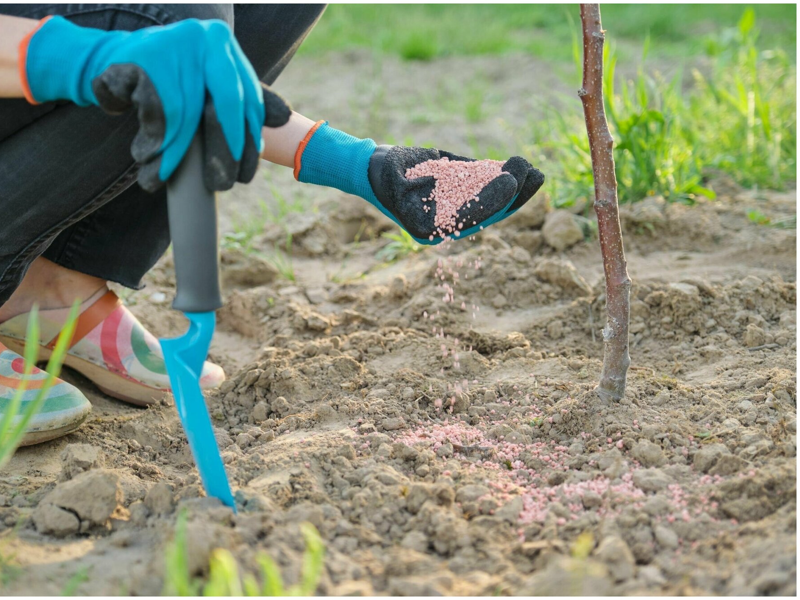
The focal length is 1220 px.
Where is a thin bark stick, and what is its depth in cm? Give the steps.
Position in the image: (604, 206)
Endpoints: (588, 4), (618, 399)
Size in the image = sqrt((618 - 588)^2 + (399 - 4)^2) = 396 px
True size: about 35.3 cm
Depth = focal length * true size / size in the image = 1220 * 35.3 / 396 = 108.8 cm
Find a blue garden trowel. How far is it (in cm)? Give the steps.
Position in the image: (196, 309)
Endpoints: (193, 140), (209, 494)
Size in the image = sqrt((209 - 193)^2 + (494 - 140)^2) = 354 px
True size: about 27.7 cm
Depth = focal length * true size / size in the image = 1220 * 27.7 / 354 = 95.5 cm
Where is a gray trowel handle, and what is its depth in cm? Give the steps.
Position in the image: (193, 235)
Endpoints: (193, 137), (198, 311)
Size in the image = sqrt((198 - 193)^2 + (311 - 137)^2) = 174 px
True size: about 13.4 cm
Depth = focal length * true size / size in the image = 1220 * 13.4 / 174 = 94.0 cm
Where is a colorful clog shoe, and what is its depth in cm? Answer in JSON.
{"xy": [107, 348], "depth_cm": 127.5}
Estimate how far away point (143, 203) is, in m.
1.271
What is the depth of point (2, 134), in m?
1.099
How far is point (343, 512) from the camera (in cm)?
98.2
